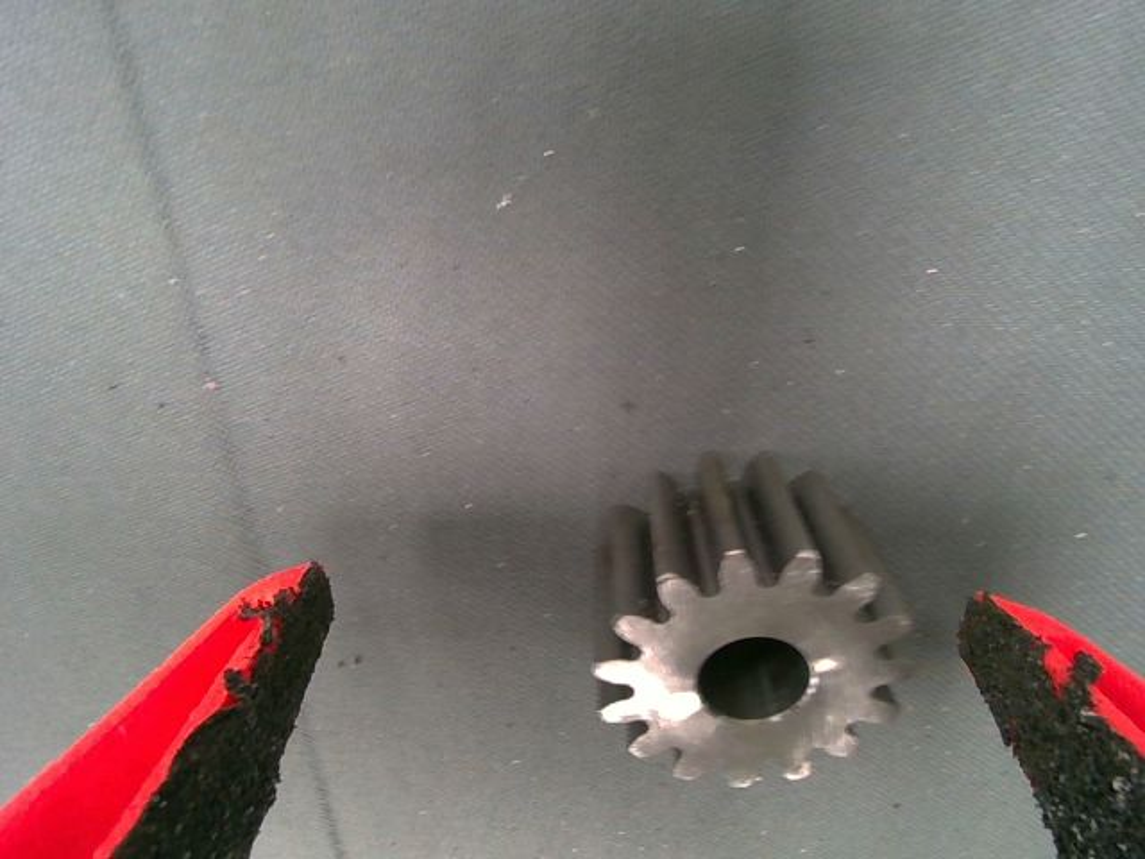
Question: For a two-finger grasp, how wide is the gear?
[A] 4cm
[B] 8cm
[C] 2cm
[D] 6cm
Answer: [A]

Question: Tell me how far into the scene the gear sits, measured from the camera.
[A] 5cm
[B] 9cm
Answer: [B]

Question: How much distance separates the camera from the mat?
[A] 5cm
[B] 9cm
Answer: [B]

